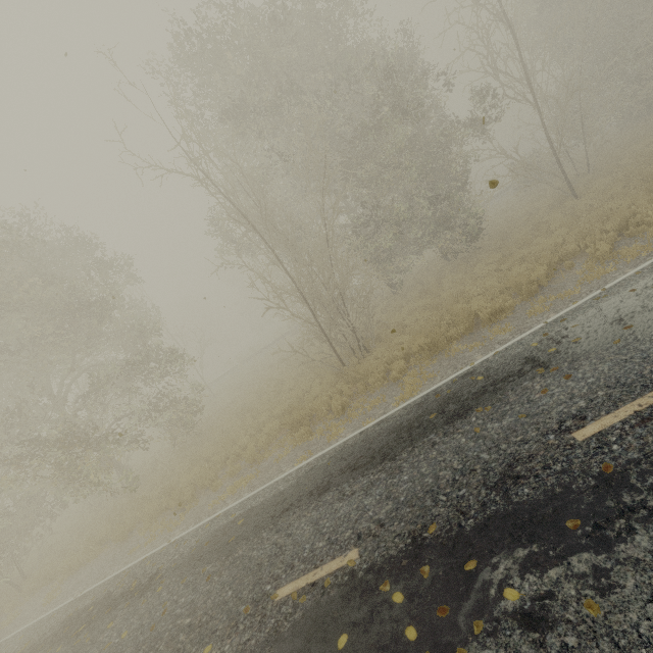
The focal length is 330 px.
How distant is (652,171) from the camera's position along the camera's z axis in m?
12.0

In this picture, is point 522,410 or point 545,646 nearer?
point 545,646

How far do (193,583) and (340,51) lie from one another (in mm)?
20891

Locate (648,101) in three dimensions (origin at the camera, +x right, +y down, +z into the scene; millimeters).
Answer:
(21105, -14750, 21406)

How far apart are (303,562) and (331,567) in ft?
2.16

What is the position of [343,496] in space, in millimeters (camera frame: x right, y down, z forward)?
(323, 3264, 6273)

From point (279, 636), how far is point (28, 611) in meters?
13.1

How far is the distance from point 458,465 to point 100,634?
8391 millimetres

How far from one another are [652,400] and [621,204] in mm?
11104

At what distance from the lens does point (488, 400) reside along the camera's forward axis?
6285mm

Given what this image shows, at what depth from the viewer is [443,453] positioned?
18.7 ft

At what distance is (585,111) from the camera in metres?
18.2

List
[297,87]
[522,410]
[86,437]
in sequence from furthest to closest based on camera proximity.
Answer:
[297,87]
[86,437]
[522,410]

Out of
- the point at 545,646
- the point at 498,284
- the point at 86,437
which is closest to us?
the point at 545,646

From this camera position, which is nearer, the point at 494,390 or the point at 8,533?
the point at 494,390

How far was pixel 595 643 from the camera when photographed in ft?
8.87

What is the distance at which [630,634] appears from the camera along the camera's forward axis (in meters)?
2.64

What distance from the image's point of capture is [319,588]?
15.5ft

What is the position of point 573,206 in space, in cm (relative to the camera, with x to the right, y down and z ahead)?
(1165, -565, 1538)

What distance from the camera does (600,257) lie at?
9125 mm

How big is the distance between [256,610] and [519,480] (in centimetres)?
439

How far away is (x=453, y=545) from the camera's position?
412 centimetres

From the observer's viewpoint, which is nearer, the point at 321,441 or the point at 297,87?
the point at 321,441
